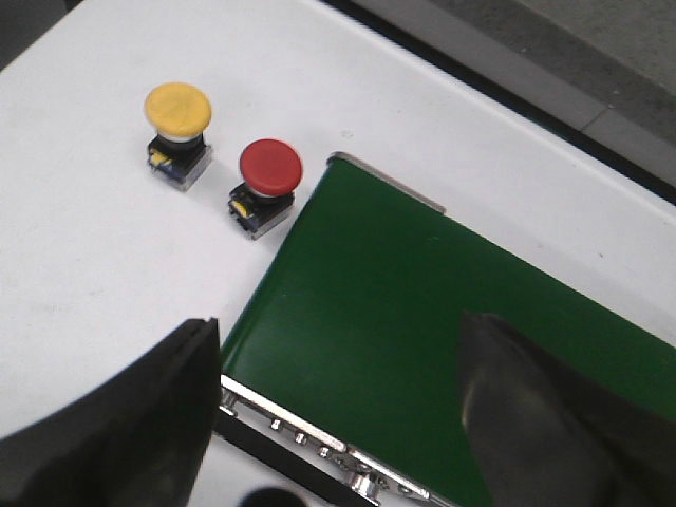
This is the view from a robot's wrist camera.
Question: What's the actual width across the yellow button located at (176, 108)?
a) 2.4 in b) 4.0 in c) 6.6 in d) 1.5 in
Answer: d

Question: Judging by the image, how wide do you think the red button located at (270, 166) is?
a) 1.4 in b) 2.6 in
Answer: a

